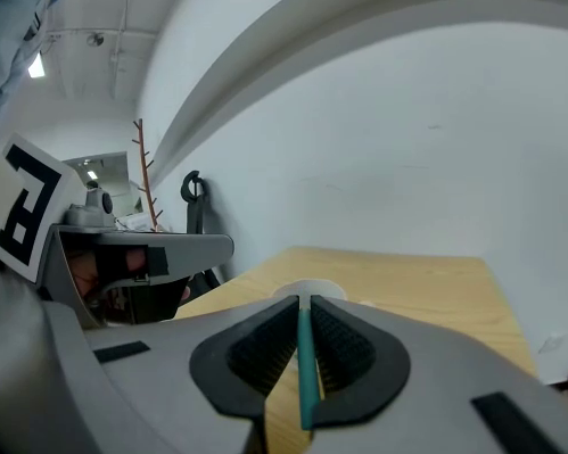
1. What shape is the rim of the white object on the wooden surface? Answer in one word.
Round
2. So how far away from us is the point at 238,85 in this picture?
64.5 centimeters
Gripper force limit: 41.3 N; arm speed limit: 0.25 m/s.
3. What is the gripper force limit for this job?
41.3 N
4. Please report the distance between the lens and the cup @ 301,288.
33.4 centimeters
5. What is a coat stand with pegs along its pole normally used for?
It is used for hanging up coats, hats and bags.
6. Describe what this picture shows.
A gripper with black ridged fingers holds a thin teal object over a light wooden tabletop, with a plain pale wall behind it.
7. So how far away from us is the point at 228,244 in this picture?
15.7 centimeters
